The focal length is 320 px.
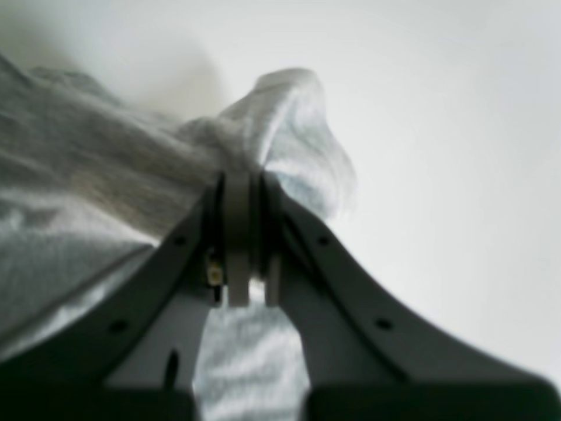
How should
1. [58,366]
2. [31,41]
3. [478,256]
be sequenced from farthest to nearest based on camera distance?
1. [478,256]
2. [31,41]
3. [58,366]

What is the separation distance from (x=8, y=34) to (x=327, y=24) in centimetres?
22.9

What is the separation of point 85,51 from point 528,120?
0.368 m

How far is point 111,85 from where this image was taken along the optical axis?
0.209 metres

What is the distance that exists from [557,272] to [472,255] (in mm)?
87

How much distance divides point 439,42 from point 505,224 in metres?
0.165

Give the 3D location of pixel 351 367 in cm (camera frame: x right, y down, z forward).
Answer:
(1.4, 3.0, 6.3)

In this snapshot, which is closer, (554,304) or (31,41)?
(31,41)

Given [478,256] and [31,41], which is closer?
[31,41]

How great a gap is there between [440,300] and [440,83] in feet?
0.587

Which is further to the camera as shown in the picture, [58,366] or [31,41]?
[31,41]

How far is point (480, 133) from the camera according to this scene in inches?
11.37

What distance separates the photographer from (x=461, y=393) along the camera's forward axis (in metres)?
0.042

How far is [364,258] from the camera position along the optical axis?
0.246 meters

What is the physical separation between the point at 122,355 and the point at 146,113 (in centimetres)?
19.8

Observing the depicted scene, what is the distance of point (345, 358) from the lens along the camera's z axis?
65mm

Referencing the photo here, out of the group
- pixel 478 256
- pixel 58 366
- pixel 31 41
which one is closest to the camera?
pixel 58 366

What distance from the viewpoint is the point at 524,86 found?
308 millimetres

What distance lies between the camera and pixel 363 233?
24.9 centimetres

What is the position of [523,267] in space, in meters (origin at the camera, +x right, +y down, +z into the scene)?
(0.202, 0.048, 0.286)

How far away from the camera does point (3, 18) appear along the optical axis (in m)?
0.196

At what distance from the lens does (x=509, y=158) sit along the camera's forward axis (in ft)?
0.965

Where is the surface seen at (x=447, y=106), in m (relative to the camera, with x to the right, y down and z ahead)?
(0.139, -0.088, 0.283)
